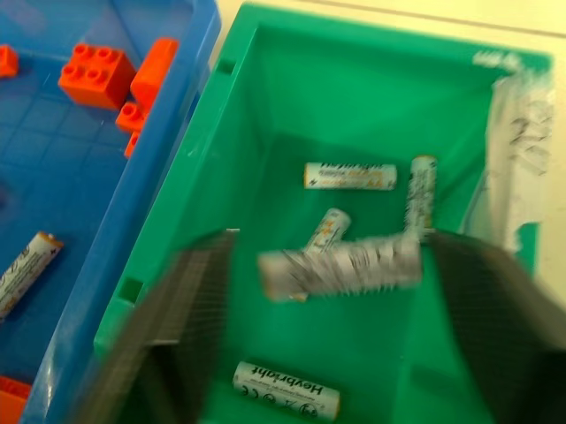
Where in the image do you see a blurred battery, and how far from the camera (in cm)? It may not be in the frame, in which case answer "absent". column 340, row 264, 10.6 centimetres
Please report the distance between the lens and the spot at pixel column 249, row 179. around 19.4 centimetres
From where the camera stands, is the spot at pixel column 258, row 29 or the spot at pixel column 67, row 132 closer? the spot at pixel column 258, row 29
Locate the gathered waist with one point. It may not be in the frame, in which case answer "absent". absent
